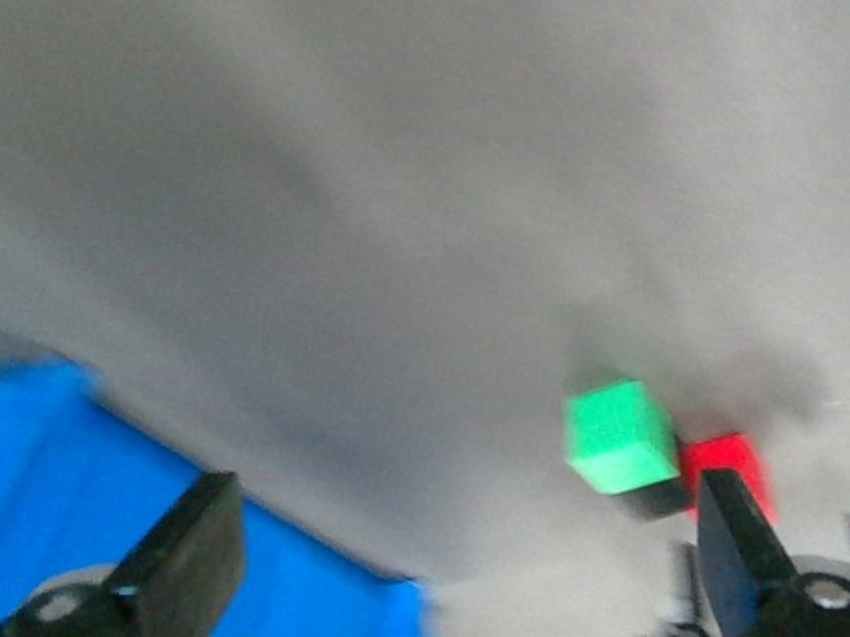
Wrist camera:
can u tell if the green cube is left or right of gripper Right
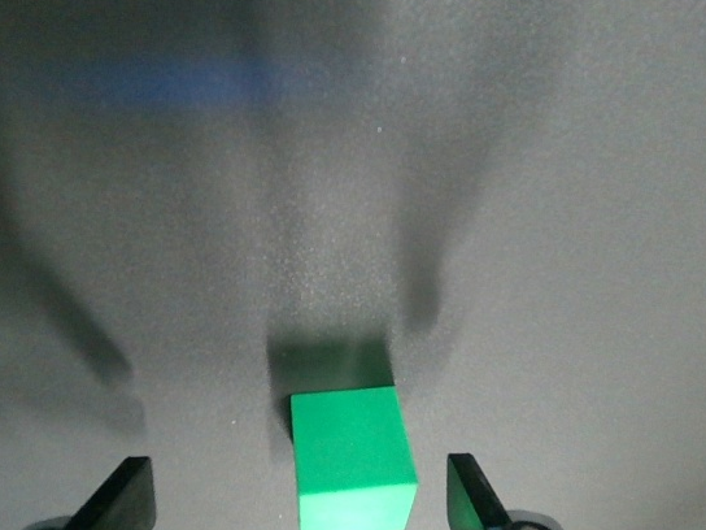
can u tell if the green cube is left or right of gripper Right
